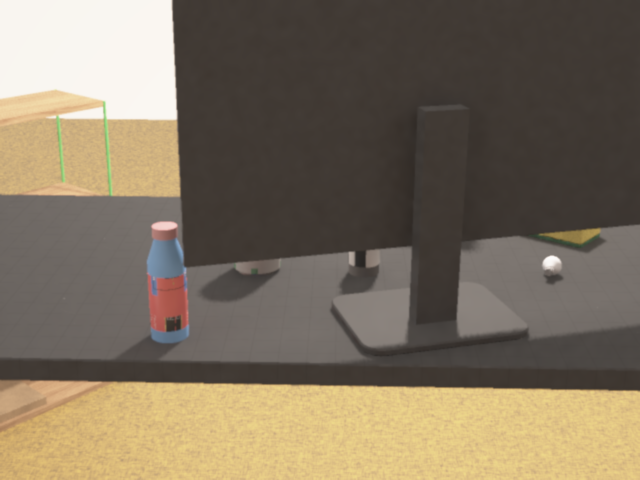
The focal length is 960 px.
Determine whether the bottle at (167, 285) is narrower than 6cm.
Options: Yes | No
Yes
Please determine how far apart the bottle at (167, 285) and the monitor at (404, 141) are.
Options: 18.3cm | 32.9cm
32.9cm
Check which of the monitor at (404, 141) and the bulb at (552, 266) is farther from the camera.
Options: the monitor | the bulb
the bulb
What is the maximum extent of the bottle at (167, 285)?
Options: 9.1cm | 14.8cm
14.8cm
